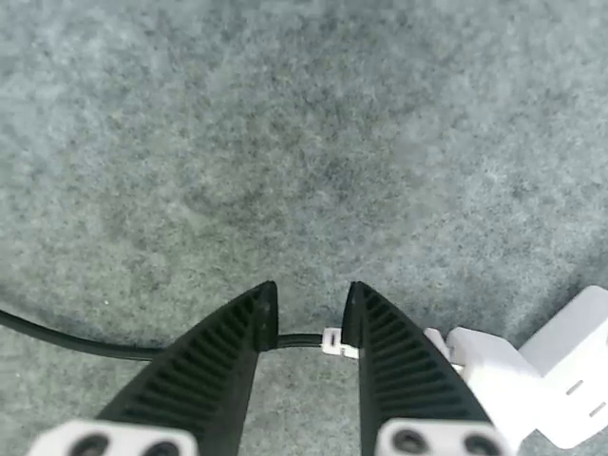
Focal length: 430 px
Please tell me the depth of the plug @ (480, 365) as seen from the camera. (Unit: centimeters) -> Its depth is about 12.6 cm.
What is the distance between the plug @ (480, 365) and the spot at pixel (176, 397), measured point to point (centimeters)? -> approx 8.7 cm
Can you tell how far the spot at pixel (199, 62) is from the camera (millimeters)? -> 132 mm, roughly.
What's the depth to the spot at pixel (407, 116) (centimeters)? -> 13.9 cm from the camera.
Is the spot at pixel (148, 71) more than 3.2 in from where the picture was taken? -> Yes
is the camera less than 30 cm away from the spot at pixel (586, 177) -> Yes
